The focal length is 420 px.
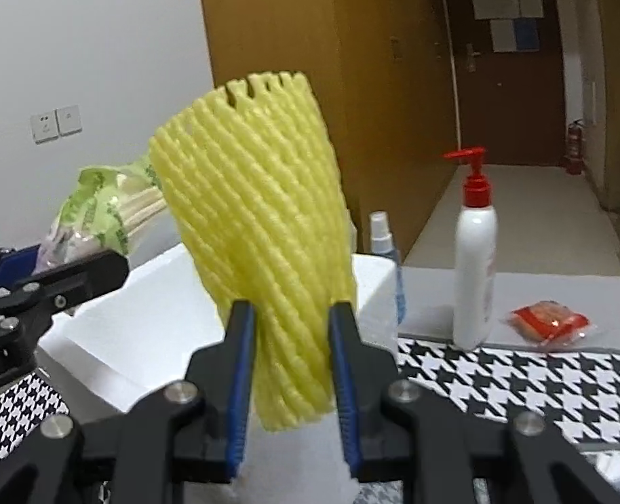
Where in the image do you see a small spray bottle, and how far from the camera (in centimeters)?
[381,237], 44.1 centimeters

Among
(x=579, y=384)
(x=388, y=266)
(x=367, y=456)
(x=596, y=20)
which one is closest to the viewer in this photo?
(x=367, y=456)

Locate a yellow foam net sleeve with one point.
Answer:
(258, 233)

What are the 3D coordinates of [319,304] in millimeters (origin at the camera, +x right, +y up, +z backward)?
(3, -14, -114)

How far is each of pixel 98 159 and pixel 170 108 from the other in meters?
0.374

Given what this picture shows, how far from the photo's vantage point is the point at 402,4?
6.473 ft

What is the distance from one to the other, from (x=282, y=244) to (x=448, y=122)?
3.420m

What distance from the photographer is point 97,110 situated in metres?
1.155

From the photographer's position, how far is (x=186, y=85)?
4.855 ft

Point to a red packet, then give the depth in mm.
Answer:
(547, 320), 381 mm

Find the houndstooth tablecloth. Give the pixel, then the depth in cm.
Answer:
[595, 389], 30.7 cm

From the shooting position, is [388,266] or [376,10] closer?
[388,266]

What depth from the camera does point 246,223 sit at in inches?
4.76

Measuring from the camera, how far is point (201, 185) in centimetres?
13.1

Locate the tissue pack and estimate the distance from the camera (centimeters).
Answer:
[99,212], 17.3 centimeters

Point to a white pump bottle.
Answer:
(472, 273)

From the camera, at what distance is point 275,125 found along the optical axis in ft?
0.418

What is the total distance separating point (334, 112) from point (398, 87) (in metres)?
0.706

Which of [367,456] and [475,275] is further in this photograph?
[475,275]

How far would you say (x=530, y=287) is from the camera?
0.478 m

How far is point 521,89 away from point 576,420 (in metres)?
3.672

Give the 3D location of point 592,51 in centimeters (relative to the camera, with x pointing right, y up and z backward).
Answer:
(208.5, 137.2, -223.6)

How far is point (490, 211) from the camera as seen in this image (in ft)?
1.180
